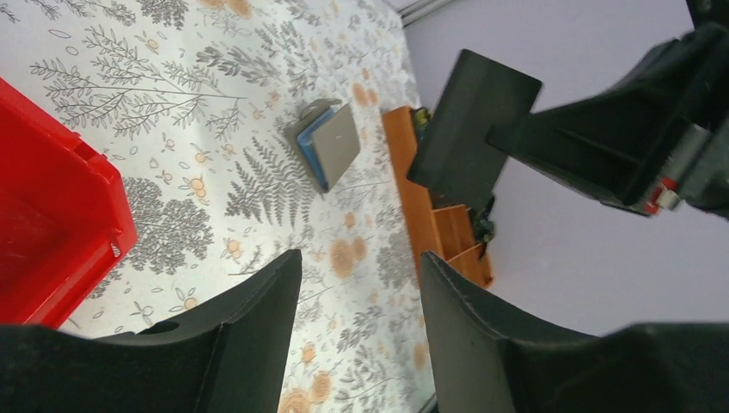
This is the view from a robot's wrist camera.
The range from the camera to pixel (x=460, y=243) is 27.6 inches.
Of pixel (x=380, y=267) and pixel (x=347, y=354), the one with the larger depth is pixel (x=380, y=267).
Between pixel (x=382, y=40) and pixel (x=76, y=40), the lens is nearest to pixel (x=76, y=40).
